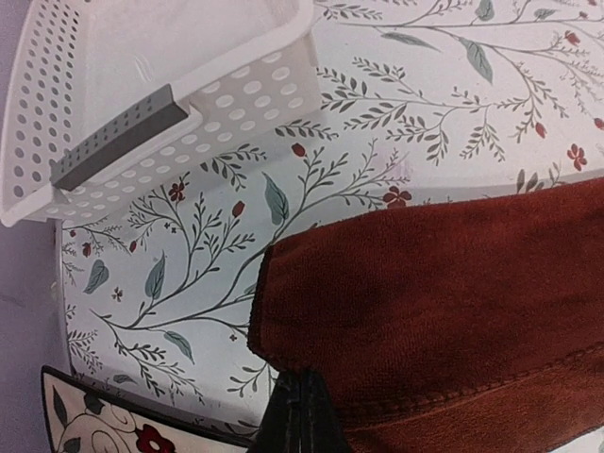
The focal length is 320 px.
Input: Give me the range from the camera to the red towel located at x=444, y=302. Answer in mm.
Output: 150 millimeters
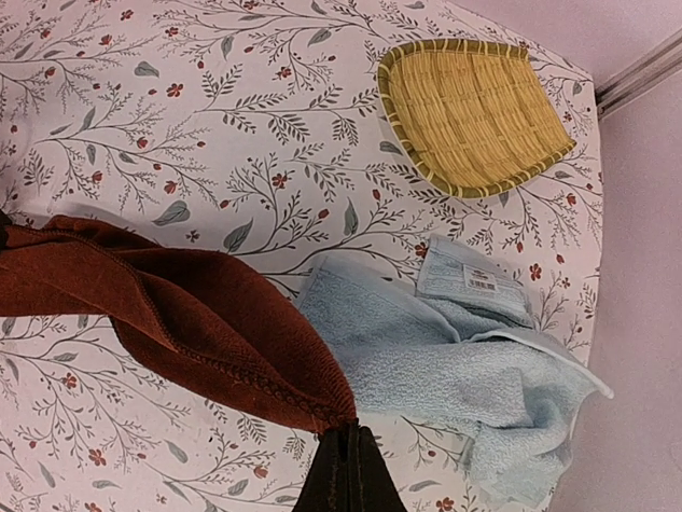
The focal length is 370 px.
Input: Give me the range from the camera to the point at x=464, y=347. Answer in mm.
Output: 253 millimeters
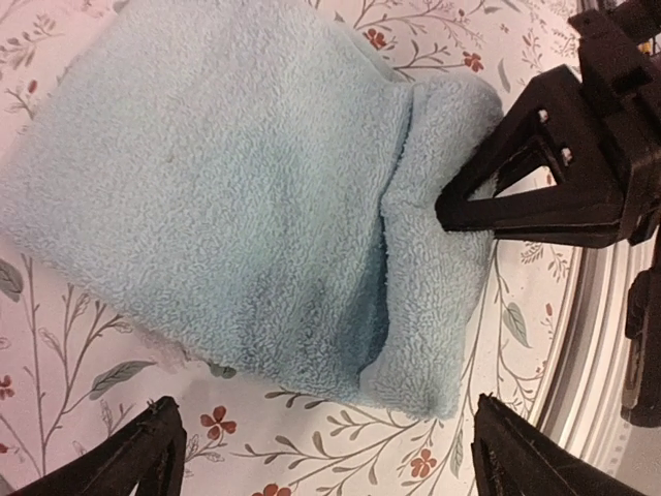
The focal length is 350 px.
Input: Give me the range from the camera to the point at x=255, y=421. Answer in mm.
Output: 134 millimeters
